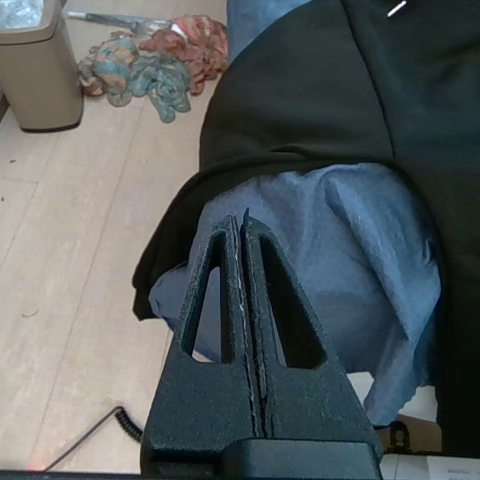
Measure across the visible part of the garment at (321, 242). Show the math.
Actual span ≈ 20.4 cm
Endpoints: (251, 179), (432, 342)
Span in pixels = √((432 − 251)² + (342 − 179)²) = 244 px
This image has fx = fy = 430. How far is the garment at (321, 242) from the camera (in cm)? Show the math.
Depth = focal length × actual span ÷ span in pixels = 430 × 20.4 ÷ 244 = 36.0 cm
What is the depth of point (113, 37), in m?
1.343
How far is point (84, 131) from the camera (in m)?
1.222
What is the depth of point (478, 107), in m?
0.369
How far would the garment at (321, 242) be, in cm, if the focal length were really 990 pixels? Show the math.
Depth = focal length × actual span ÷ span in pixels = 990 × 20.4 ÷ 244 = 82.8 cm
